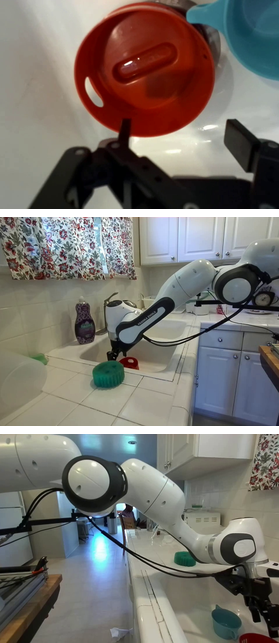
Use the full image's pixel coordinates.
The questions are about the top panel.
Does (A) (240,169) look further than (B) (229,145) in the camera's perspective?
Yes

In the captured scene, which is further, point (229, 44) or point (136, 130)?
point (136, 130)

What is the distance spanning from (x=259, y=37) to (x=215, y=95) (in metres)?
0.07

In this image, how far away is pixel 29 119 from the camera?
212 mm

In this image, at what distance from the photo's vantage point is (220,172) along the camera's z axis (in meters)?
0.25

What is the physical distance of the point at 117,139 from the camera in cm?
12.7

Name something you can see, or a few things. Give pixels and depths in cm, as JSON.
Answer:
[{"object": "red lid", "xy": [145, 69], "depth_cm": 23.6}, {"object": "sink", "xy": [21, 96], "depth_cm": 20.5}]

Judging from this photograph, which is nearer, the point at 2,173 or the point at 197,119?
the point at 2,173

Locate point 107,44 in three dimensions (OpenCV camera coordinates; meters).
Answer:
(-0.034, -0.064, 0.226)

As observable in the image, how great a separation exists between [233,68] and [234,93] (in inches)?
1.10

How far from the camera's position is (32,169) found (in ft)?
0.69

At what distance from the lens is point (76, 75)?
18.8cm

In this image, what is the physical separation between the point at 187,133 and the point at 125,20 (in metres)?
0.15

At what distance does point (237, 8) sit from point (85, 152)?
162 mm

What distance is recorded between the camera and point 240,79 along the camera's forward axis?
8.77 inches

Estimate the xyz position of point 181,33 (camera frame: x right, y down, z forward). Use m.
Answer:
(0.041, -0.069, 0.206)

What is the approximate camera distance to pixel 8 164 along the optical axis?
19.0cm

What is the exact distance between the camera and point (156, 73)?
0.23 meters
